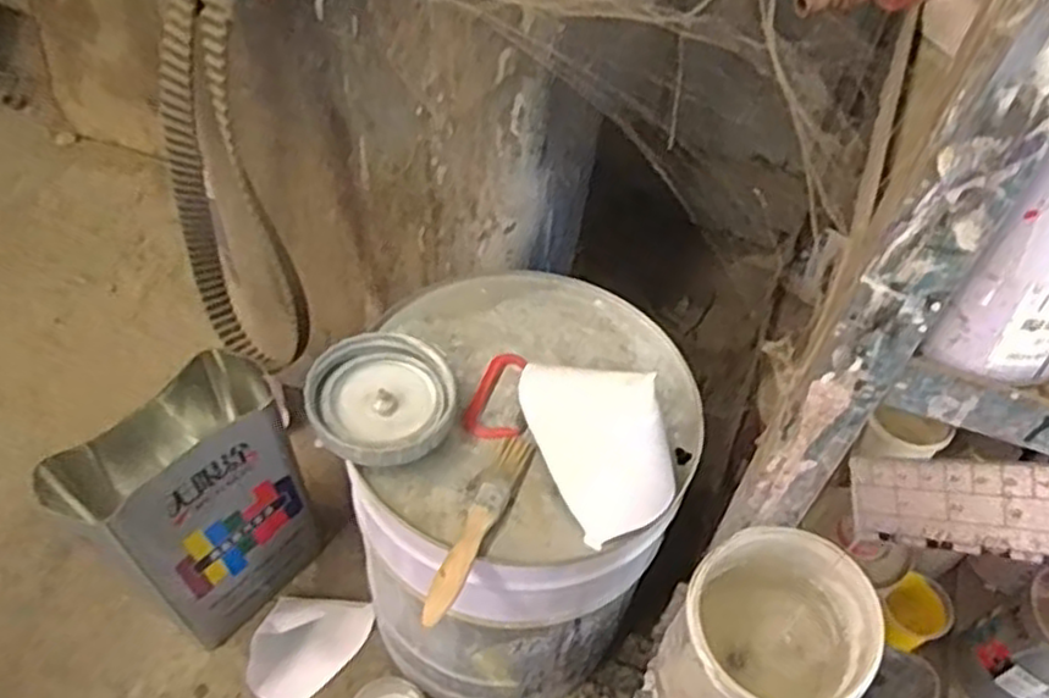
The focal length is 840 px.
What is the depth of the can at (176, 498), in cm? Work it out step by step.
Opposite edges: (54, 453), (227, 640)
True size parallel to the image plane ≈ 24.2 cm
Size in pixels = √((227 - 54)² + (640 - 453)²) = 255 px
Distance from the camera = focal length × true size / size in pixels = 840 × 24.2 / 255 = 79.7 cm
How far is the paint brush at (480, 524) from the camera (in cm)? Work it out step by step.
Opposite edges: (527, 428), (423, 625)
True size parallel to the image plane ≈ 14.9 cm
Size in pixels = √((527 - 423)² + (625 - 428)²) = 223 px
Distance from the camera = focal length × true size / size in pixels = 840 × 14.9 / 223 = 56.1 cm
